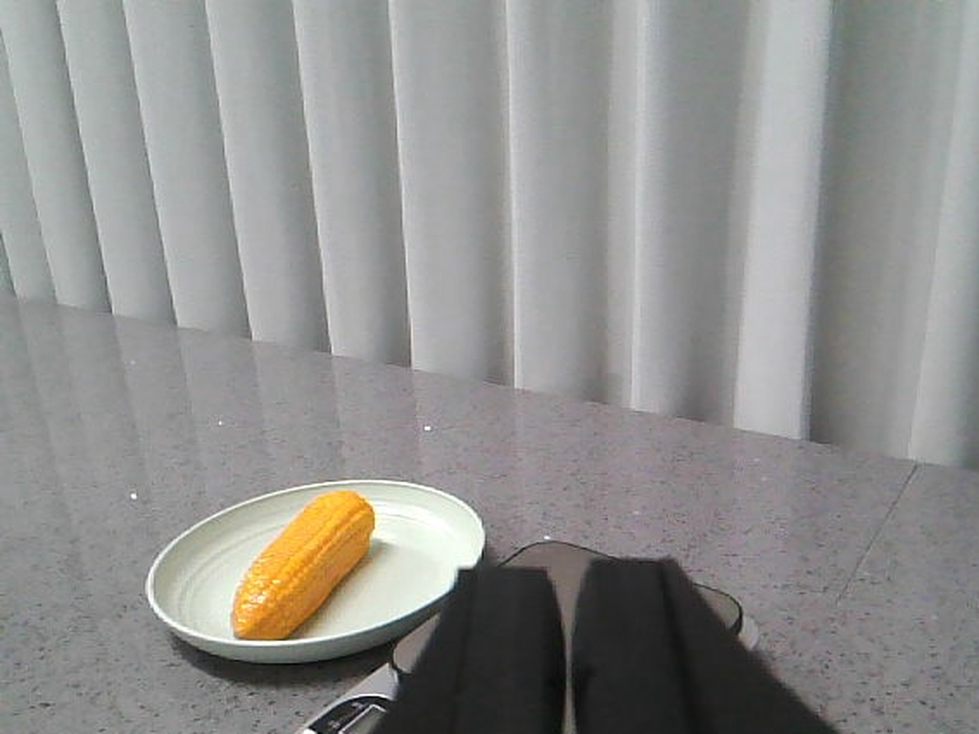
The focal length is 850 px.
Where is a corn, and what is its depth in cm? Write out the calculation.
Position in the image: (297, 570)
Edges: (274, 542), (329, 594)
Apparent span = sqrt((329 - 274)^2 + (594 - 542)^2) = 76 px
Physical span ≈ 4.4 cm
Depth = focal length * physical span / apparent span = 850 * 4.4 / 76 = 49.2 cm
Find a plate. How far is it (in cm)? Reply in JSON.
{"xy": [427, 536], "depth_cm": 57.2}
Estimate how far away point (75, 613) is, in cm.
51.6
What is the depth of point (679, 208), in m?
0.759
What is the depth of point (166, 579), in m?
0.511
